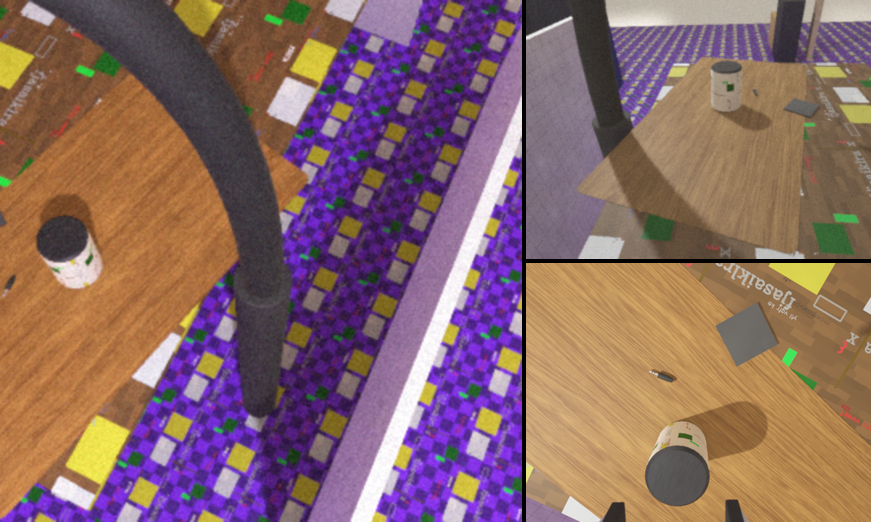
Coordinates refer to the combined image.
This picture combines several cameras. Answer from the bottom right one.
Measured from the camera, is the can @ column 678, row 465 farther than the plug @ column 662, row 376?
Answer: No
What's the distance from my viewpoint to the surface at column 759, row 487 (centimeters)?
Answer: It's roughly 41.7 centimeters from the lens.
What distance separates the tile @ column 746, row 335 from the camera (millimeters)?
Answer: 375 millimeters, roughly.
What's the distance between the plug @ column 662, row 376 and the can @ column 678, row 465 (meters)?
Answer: Roughly 0.138 meters in a straight line.
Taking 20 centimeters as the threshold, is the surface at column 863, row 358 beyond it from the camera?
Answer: Yes
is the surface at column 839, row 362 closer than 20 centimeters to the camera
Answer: No
